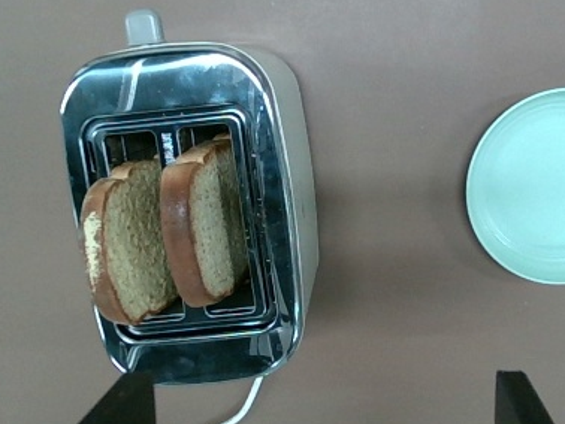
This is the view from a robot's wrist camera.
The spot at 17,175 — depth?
629 mm
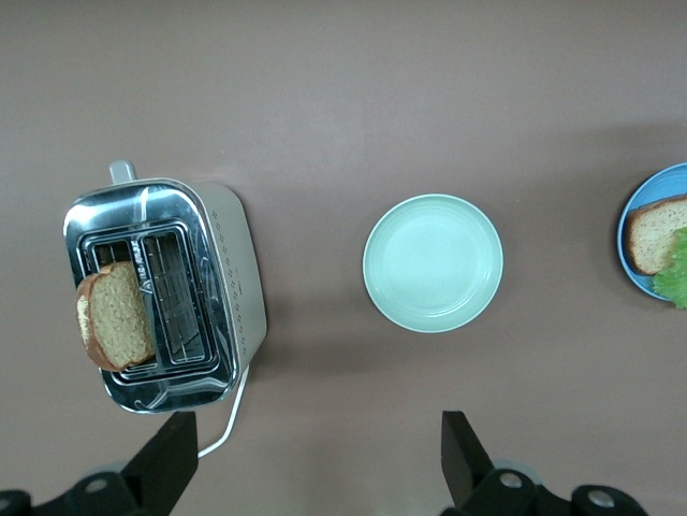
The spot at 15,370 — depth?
640 mm
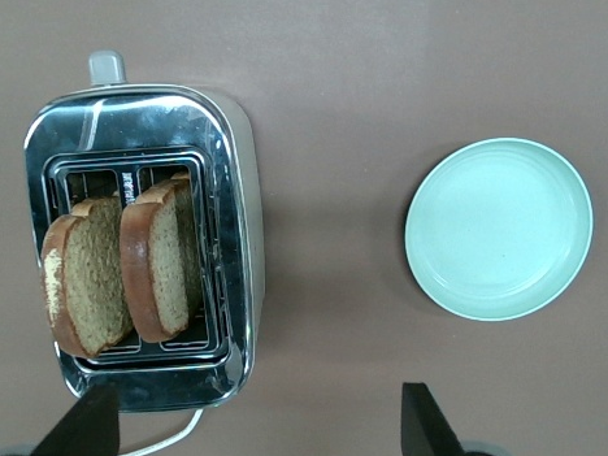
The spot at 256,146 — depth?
526 mm
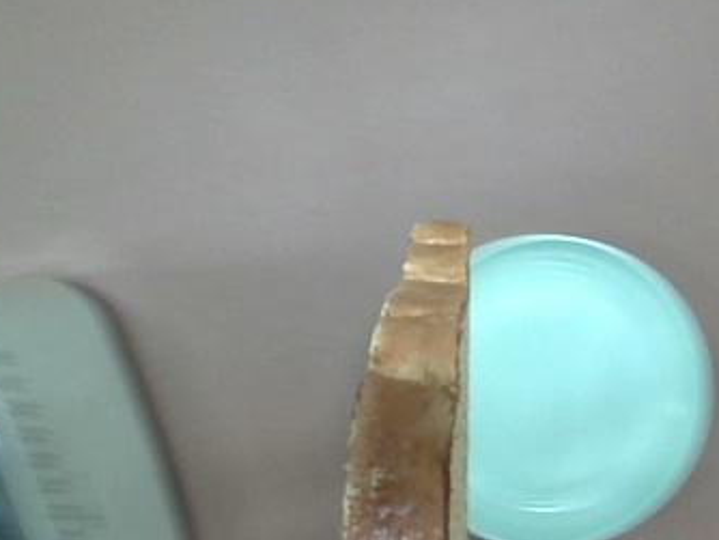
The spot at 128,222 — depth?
553 mm
